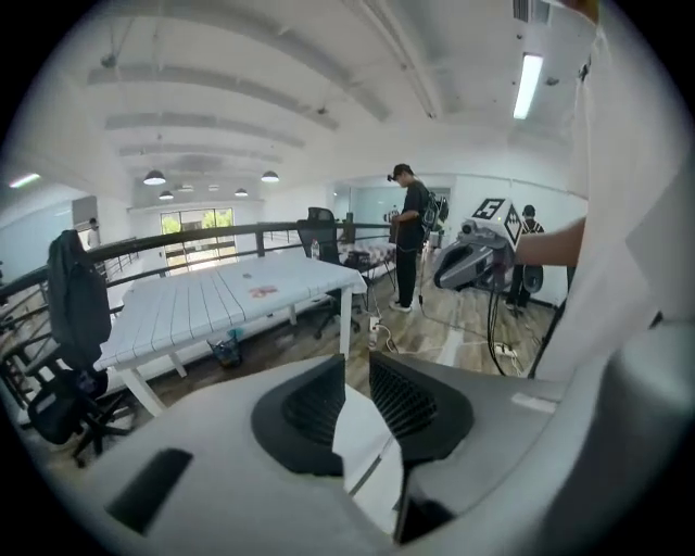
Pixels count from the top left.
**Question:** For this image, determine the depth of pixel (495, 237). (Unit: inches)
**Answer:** Close to 8 in.

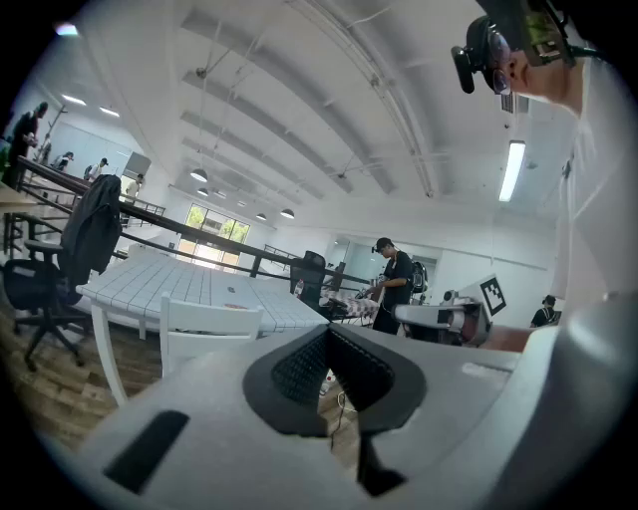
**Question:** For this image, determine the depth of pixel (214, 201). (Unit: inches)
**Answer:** Close to 209 in.

